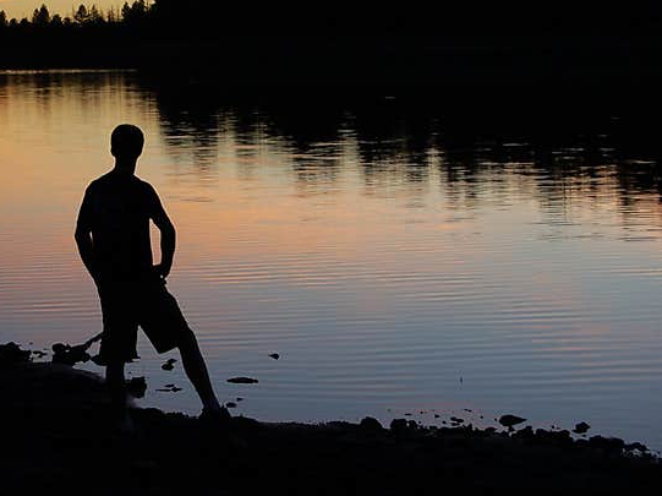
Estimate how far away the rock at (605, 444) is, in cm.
1260.9
